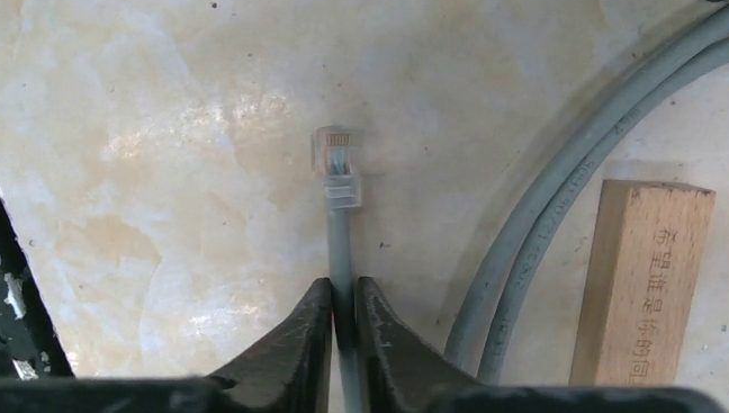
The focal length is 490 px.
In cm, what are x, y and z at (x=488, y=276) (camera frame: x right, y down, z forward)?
(3.8, 2.2, 15.0)

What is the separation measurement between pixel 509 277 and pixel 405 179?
0.045 metres

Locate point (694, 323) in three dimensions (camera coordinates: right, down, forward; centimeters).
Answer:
(10.7, 3.8, 15.7)

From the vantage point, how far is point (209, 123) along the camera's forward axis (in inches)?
5.51

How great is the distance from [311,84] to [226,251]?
0.056 m

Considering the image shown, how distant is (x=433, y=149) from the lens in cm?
14.3

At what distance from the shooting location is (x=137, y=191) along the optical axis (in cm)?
14.3

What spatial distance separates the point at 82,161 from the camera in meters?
0.141

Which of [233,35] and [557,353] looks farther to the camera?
[557,353]

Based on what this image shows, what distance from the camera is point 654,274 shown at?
0.138 metres

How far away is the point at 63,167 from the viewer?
0.141 meters

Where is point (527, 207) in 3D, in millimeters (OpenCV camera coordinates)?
(49, 0, 146)

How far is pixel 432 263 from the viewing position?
0.150 meters

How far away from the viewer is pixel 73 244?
146 millimetres

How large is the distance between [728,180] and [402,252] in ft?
0.333

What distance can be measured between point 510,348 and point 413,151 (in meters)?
0.072

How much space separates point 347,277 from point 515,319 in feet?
0.182

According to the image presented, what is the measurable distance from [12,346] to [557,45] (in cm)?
18.9

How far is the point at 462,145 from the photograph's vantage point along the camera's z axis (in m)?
0.143
